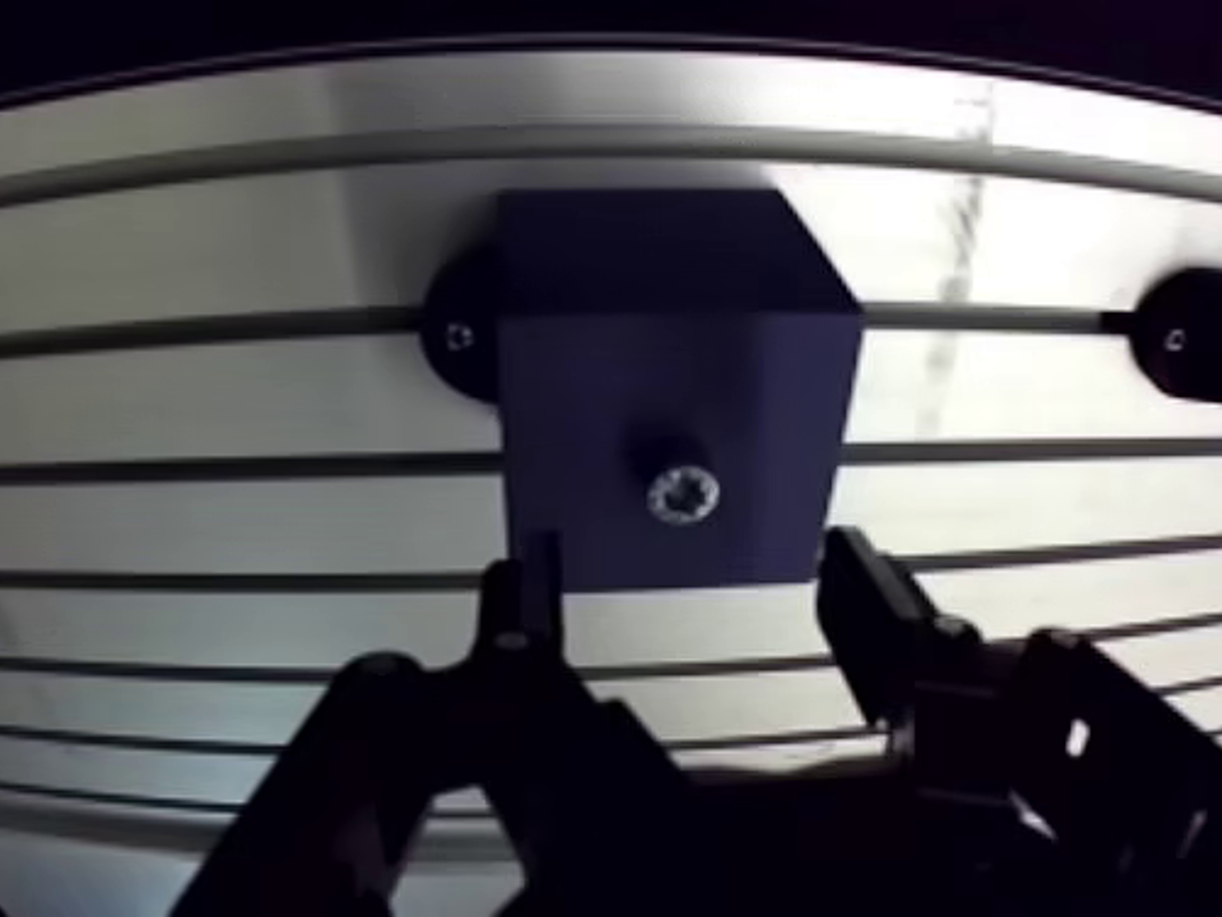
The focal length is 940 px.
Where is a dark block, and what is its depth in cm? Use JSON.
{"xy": [671, 293], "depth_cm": 18.5}
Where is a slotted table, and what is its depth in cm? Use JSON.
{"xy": [110, 293], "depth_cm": 24.7}
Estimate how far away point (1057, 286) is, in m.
0.247
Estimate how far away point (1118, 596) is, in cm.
33.0
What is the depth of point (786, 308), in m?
0.180
